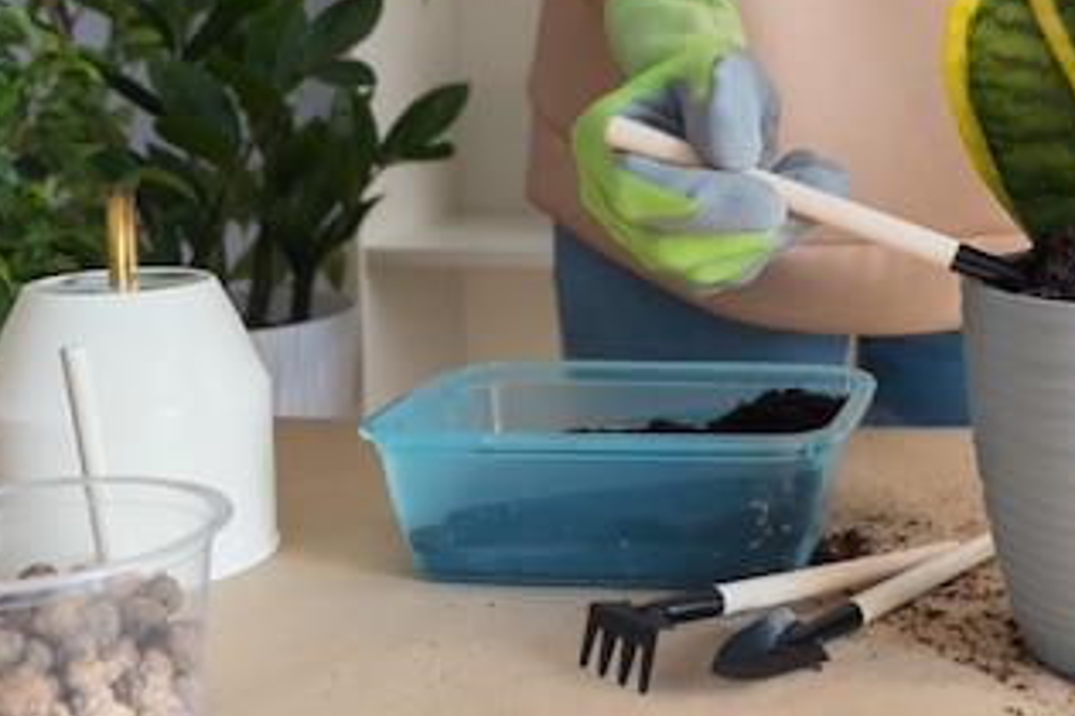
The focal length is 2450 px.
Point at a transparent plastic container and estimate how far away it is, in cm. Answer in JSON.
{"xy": [609, 472], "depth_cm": 99.7}
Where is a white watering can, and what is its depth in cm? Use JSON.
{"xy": [134, 390], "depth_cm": 99.0}
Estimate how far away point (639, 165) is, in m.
0.97
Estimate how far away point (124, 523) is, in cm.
92.2
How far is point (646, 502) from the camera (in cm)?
99.9
